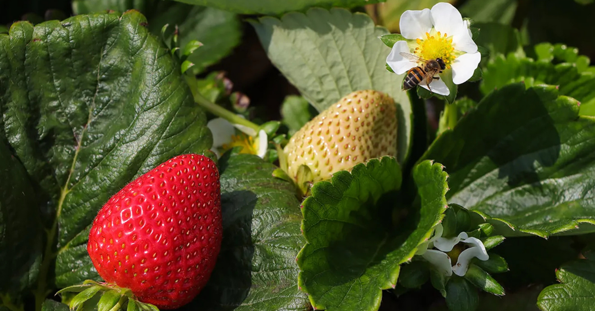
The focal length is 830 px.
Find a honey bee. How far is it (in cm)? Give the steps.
Position in the image: (422, 71)
Edges: (403, 80), (444, 62)
Size in pixels = sqrt((444 - 403)^2 + (80 - 62)^2) = 45 px
Physical size: about 1.2 cm
Depth = focal length * physical size / size in pixels = 830 * 1.2 / 45 = 22.1 cm
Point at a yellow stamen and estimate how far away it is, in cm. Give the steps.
Position in the image: (436, 47)
Edges: (415, 40), (458, 54)
Size in pixels = sqrt((458 - 415)^2 + (54 - 40)^2) = 45 px
Physical size: about 1.2 cm
Depth = focal length * physical size / size in pixels = 830 * 1.2 / 45 = 22.1 cm
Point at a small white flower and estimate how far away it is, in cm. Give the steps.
Position in the image: (448, 247)
Edges: (417, 251), (487, 253)
Size in pixels = sqrt((487 - 417)^2 + (253 - 251)^2) = 70 px
Physical size: about 1.8 cm
Depth = focal length * physical size / size in pixels = 830 * 1.8 / 70 = 21.3 cm
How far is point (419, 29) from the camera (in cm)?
22.4
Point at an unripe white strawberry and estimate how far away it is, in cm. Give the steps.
Position in the image: (342, 137)
Edges: (285, 169), (395, 107)
Size in pixels = sqrt((395 - 285)^2 + (169 - 107)^2) = 126 px
Physical size: about 3.6 cm
Depth = focal length * physical size / size in pixels = 830 * 3.6 / 126 = 23.7 cm
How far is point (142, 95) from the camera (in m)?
0.227
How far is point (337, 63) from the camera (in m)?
0.257
